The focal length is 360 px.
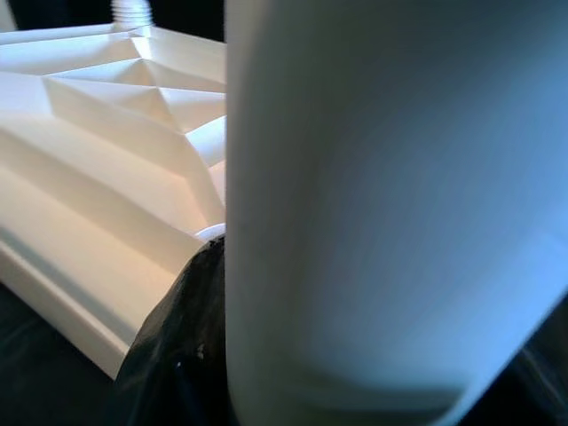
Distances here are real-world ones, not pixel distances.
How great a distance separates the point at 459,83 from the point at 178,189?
0.158m

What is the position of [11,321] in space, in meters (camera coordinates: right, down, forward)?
(-0.112, 0.047, 0.146)

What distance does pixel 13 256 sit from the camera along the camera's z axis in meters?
0.140

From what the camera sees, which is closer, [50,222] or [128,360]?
[128,360]

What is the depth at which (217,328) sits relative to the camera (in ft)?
0.201

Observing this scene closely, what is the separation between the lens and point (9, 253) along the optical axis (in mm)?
140

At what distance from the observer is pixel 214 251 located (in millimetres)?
72

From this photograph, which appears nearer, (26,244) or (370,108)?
(370,108)

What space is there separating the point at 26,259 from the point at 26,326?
28mm

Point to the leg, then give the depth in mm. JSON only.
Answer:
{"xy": [390, 203], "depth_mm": 48}

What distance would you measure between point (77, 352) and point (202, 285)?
0.102 meters

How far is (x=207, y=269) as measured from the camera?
0.227 ft

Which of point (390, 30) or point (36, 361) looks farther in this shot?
point (36, 361)

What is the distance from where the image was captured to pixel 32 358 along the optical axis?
13.6 cm

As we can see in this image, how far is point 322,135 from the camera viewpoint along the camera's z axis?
0.046 m

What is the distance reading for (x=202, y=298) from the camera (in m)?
0.065

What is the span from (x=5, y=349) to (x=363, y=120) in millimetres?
163

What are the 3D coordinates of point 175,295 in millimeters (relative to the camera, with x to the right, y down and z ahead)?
(-20, 16, 67)
